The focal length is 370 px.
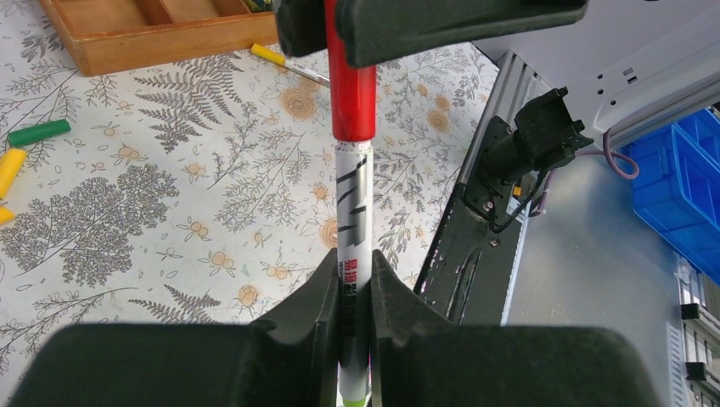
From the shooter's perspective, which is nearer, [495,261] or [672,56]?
[672,56]

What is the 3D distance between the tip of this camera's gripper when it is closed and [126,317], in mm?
247

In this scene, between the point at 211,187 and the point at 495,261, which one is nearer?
the point at 211,187

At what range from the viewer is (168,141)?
361 mm

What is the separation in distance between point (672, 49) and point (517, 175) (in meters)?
0.216

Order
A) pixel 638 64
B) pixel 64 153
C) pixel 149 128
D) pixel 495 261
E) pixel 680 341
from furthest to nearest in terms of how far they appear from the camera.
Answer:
pixel 680 341, pixel 495 261, pixel 638 64, pixel 149 128, pixel 64 153

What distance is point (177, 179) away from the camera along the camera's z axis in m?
0.351

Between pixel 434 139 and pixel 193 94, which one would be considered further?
pixel 434 139

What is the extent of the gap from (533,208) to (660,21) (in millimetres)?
383

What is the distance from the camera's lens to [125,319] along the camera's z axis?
29.2cm

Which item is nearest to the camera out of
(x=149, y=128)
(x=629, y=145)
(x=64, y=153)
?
(x=64, y=153)

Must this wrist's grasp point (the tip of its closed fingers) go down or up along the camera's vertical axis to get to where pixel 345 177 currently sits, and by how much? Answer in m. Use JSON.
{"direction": "up", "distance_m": 0.027}

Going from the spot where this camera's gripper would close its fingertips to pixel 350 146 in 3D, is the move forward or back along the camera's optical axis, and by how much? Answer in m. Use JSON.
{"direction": "back", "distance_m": 0.059}

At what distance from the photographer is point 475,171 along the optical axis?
1.758 ft

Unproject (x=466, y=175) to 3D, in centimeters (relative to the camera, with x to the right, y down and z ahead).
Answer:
(15.3, -4.6, 53.4)

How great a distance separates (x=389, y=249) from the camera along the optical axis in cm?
43.1

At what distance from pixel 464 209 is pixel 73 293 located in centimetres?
43.5

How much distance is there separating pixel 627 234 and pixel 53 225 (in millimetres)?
845

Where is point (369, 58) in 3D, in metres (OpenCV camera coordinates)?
(0.002, -0.030, 0.074)

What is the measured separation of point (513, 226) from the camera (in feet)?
1.764

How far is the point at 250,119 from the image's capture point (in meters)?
0.412

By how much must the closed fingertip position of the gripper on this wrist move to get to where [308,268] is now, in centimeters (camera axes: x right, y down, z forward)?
(-5.2, 4.5, 22.9)

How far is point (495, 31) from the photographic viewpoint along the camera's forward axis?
96mm

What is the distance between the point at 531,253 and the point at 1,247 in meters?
0.586

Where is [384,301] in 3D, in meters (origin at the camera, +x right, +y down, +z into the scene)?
(0.005, 0.023, 0.088)

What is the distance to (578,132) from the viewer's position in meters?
0.426

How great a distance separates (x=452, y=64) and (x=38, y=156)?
0.575 metres
